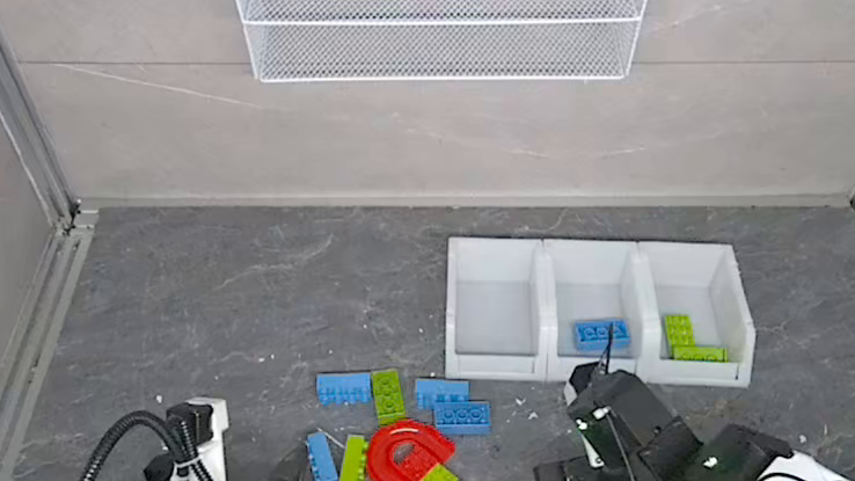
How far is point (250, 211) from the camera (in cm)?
122.4
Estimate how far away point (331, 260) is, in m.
1.172
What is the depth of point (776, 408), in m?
1.020
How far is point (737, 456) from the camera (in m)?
0.606
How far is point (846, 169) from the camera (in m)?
1.240
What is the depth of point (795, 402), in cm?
102.6
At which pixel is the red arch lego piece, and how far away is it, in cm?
(400, 456), 97.2 cm
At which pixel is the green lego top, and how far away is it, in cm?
(387, 385), 101.7 cm
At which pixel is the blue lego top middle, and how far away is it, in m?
(428, 392), 0.996 m
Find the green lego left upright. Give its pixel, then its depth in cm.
(353, 469), 93.8 cm
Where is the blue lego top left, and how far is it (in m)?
(336, 387), 1.006 m
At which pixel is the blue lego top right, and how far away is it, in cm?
(457, 418), 98.7 cm
